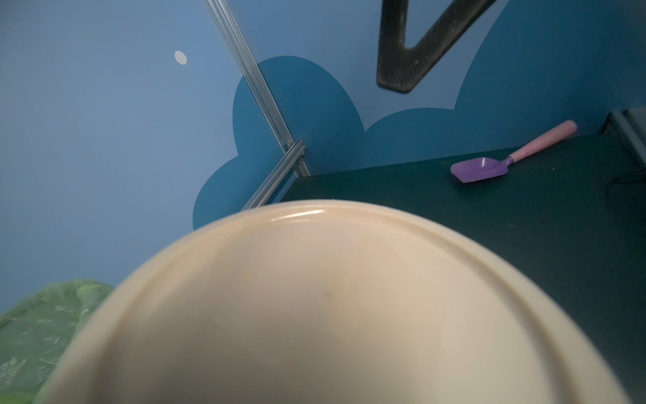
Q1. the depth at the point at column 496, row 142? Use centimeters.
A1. 49.2 cm

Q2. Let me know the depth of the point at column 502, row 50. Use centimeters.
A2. 39.8 cm

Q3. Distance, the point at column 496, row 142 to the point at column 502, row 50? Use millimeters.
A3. 167 mm

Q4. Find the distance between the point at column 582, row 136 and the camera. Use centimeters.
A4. 43.1 cm

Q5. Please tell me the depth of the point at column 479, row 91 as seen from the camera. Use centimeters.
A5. 44.7 cm

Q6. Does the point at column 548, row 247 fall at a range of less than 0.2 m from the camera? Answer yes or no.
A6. no

